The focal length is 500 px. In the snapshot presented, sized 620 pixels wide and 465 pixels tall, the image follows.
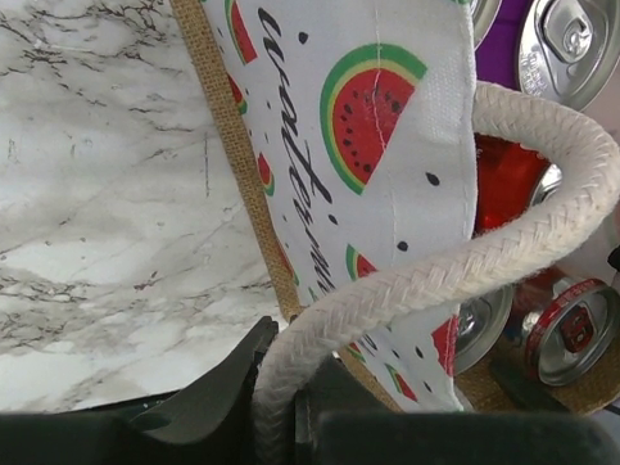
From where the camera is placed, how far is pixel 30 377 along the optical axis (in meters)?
0.249

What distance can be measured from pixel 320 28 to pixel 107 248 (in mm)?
161

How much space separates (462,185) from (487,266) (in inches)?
1.54

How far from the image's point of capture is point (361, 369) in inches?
8.71

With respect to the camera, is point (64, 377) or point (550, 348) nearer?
point (550, 348)

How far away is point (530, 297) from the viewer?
217 mm

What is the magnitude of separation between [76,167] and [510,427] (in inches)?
8.88

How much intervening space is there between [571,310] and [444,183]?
0.419ft

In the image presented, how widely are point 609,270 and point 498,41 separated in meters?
0.129

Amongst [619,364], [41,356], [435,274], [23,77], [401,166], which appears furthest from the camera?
[41,356]

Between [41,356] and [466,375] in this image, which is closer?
[466,375]

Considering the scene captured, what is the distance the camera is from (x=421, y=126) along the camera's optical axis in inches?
4.49

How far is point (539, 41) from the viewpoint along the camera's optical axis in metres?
0.161

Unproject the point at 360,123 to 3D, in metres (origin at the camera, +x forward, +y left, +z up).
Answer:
(0.134, -0.013, 0.028)

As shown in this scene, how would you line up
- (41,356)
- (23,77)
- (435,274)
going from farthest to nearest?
(41,356)
(23,77)
(435,274)

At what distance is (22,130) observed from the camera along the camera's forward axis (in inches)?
8.12

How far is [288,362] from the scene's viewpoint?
0.086 meters

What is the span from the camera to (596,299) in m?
0.212

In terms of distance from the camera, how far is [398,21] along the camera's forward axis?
0.106 m

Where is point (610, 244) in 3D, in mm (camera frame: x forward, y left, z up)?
(226, -135, -6)

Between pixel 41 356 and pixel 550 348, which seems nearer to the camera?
pixel 550 348

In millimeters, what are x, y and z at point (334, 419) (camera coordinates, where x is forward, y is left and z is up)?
(34, -2, -13)

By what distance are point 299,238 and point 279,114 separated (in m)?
0.064
